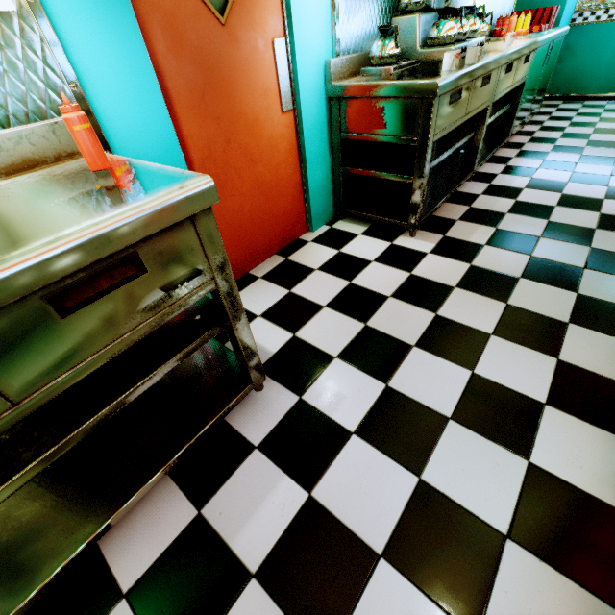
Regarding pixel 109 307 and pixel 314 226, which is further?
pixel 314 226

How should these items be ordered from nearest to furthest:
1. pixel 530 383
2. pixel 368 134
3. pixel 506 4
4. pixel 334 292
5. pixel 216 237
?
pixel 216 237
pixel 530 383
pixel 334 292
pixel 368 134
pixel 506 4

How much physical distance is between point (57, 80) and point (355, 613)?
229 centimetres

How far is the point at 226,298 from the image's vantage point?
1.24m

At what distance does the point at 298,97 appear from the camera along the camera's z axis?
2.31m

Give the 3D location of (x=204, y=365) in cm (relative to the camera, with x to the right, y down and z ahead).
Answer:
(-58, 33, 172)

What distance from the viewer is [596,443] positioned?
1.34 m

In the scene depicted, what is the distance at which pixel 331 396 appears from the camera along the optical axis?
1.64 metres

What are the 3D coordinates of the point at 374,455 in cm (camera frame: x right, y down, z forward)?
(30, 67, 140)

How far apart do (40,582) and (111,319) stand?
99cm

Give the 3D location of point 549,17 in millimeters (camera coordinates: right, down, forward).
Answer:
(3497, -4192, 4449)

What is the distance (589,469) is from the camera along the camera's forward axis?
1266mm

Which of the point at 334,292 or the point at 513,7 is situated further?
the point at 513,7

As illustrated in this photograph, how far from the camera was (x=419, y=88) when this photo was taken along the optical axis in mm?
2055

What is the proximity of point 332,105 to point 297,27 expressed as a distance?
0.58m

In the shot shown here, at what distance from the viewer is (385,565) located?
111cm

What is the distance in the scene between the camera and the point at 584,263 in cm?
225

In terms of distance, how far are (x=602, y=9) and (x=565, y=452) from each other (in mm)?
7662

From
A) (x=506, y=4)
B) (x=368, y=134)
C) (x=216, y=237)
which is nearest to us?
(x=216, y=237)

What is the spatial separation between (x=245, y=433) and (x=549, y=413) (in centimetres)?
146

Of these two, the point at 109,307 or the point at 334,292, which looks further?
the point at 334,292

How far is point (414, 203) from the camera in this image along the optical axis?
8.38 ft

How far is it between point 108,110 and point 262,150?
3.49ft
